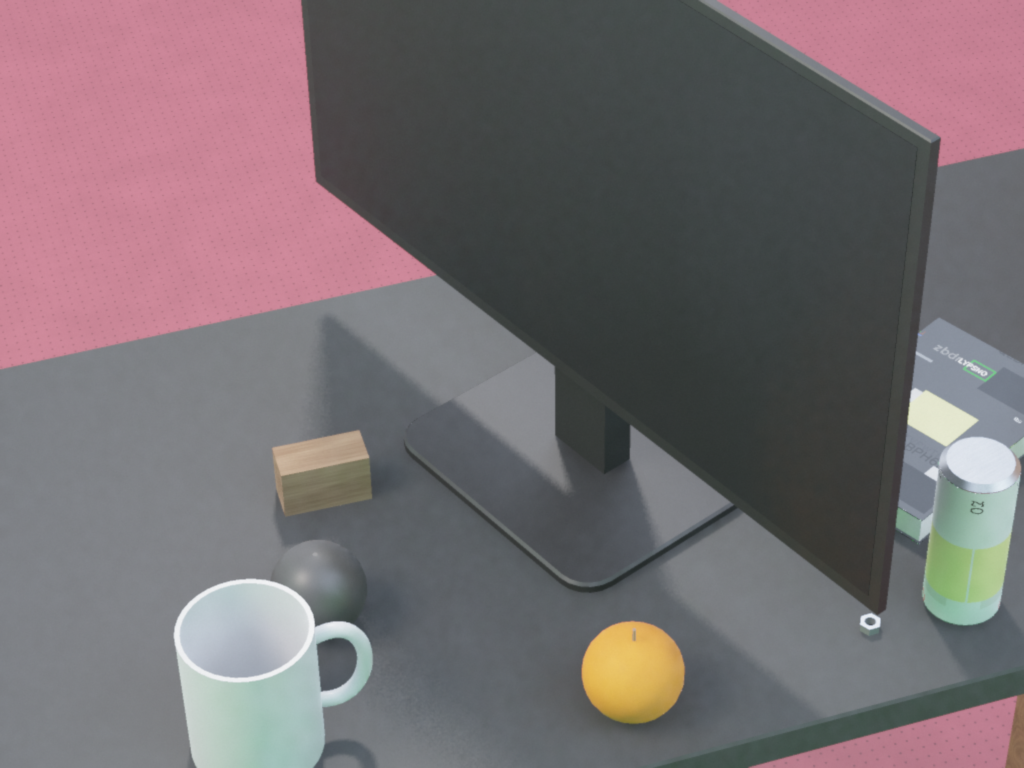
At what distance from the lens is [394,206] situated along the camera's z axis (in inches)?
76.14

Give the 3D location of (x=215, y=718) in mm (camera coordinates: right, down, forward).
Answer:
(-187, 211, 1637)

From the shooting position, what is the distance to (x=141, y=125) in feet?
12.221

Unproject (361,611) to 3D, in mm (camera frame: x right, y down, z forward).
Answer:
(-102, 155, 1767)

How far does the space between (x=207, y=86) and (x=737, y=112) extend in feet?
7.678

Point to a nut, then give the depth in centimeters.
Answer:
(870, 620), 178.1 centimeters

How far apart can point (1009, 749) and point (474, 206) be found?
1190mm

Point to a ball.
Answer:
(324, 580)

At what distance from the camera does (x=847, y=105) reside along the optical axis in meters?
1.459

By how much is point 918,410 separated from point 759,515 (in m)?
0.239

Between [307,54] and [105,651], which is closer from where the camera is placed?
[105,651]

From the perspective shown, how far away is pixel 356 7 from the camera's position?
1.847m

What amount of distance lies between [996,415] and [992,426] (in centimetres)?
1.3

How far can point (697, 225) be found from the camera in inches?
64.17

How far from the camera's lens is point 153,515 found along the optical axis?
1873 millimetres

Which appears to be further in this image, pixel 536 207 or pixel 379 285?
pixel 379 285

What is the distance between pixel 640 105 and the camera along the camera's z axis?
1621 millimetres

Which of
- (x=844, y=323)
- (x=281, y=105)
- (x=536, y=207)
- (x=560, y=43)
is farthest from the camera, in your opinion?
(x=281, y=105)

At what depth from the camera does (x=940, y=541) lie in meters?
1.739
